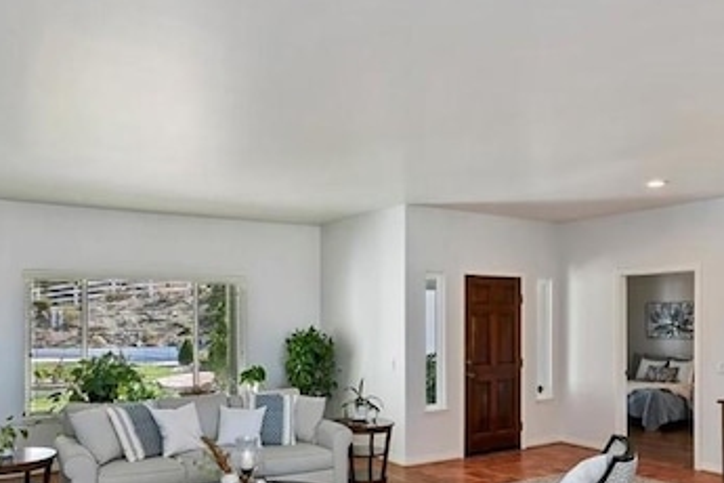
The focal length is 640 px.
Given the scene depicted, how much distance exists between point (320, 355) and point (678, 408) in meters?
5.01

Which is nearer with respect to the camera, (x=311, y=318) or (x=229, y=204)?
(x=229, y=204)

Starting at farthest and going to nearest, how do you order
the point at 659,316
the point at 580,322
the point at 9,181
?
the point at 659,316 → the point at 580,322 → the point at 9,181

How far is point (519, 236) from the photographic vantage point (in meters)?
7.64

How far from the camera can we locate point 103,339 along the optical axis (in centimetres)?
651

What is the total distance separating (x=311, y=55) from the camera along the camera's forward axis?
291cm

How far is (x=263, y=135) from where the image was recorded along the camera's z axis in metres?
4.09

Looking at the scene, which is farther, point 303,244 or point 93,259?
point 303,244

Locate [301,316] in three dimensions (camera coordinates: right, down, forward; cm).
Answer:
(-75, 92, 774)

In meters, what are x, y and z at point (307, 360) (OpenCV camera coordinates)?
(-0.62, 1.34, 7.07)

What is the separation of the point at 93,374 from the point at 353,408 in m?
2.62

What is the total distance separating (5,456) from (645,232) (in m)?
6.44

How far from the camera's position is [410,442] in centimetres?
644

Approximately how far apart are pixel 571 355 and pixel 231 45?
249 inches

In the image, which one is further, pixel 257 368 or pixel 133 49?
pixel 257 368

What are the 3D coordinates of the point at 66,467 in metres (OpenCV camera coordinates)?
(-1.95, 1.49, 3.99)

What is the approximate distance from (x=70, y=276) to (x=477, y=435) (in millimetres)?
4637

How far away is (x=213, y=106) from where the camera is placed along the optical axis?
11.6 feet

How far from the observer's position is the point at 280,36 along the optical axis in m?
2.70

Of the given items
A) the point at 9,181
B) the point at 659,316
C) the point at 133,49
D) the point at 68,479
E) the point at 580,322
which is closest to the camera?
the point at 133,49

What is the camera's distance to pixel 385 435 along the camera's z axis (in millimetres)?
5986

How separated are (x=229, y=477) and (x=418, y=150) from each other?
250 centimetres

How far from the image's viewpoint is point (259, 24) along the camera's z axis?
259cm
